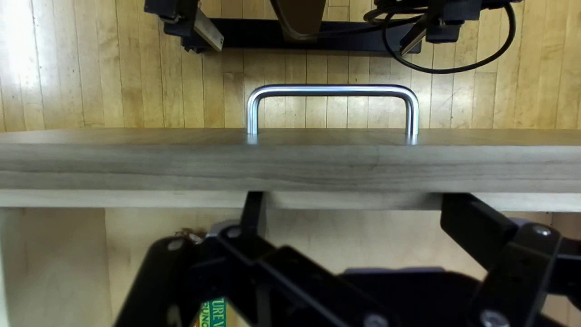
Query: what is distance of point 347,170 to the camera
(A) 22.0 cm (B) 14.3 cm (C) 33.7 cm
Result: (B)
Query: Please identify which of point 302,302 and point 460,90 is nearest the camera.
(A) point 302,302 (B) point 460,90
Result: (A)
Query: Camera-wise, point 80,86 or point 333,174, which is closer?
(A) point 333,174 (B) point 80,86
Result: (A)
